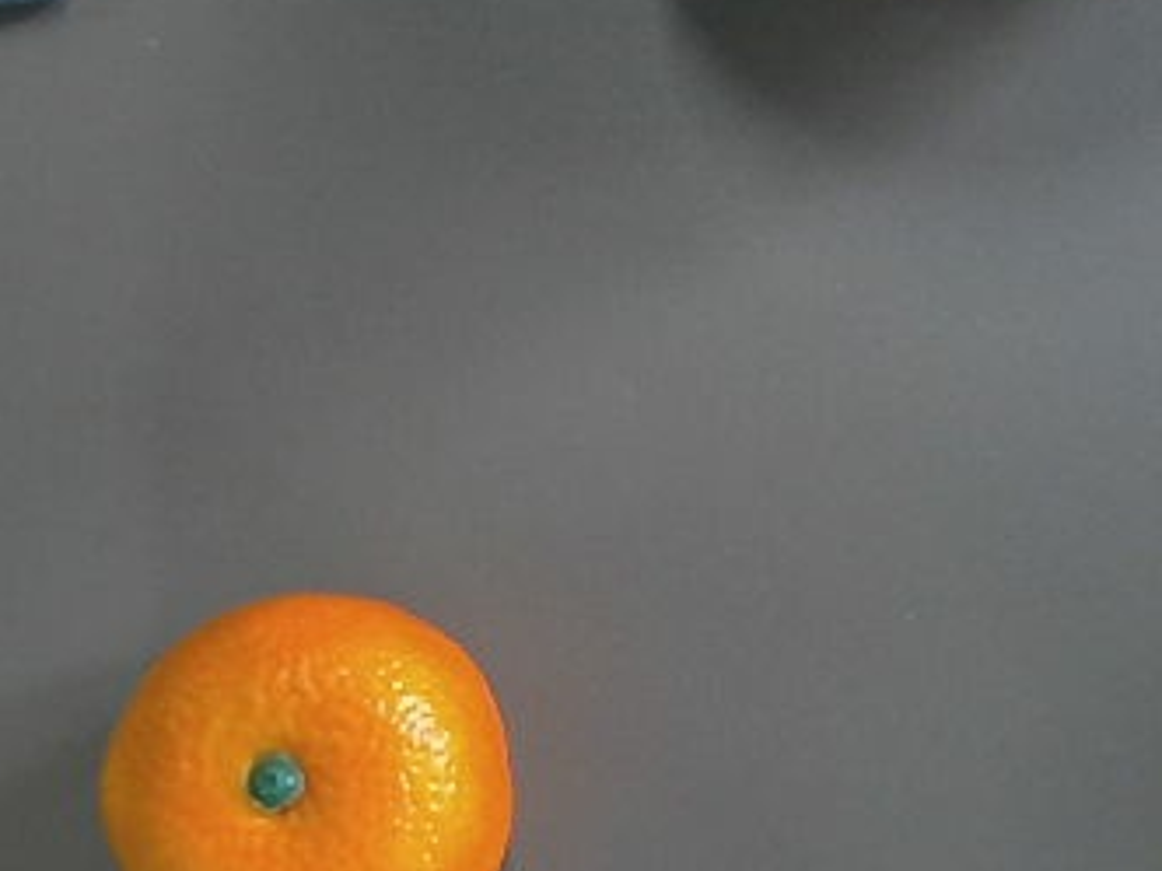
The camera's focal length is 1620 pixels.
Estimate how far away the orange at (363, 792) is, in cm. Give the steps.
Real span ≈ 7.0 cm
Opposite edges: (103, 792), (509, 792)
Span in the image = 509 - 103 = 406 px
Depth = focal length * real span / span in the image = 1620 * 7.0 / 406 = 27.9 cm
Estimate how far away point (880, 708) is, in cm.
32.0
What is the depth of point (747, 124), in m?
0.344
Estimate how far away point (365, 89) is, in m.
0.352
